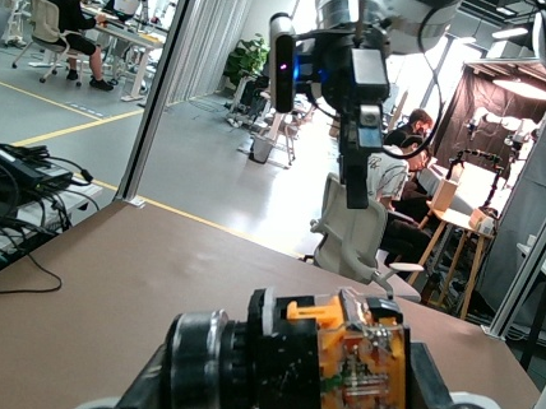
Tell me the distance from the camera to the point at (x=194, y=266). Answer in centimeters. Around 126.3 centimeters
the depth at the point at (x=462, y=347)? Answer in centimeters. Around 136.2 centimeters
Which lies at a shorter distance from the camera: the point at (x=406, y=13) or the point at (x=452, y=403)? The point at (x=452, y=403)
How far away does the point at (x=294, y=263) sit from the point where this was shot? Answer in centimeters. Around 151.0 centimeters
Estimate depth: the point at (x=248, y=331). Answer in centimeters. Around 14.1 centimeters
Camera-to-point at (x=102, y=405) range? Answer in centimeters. Around 12.2 centimeters
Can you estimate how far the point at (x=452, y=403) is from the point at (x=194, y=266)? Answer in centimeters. Around 117.7 centimeters
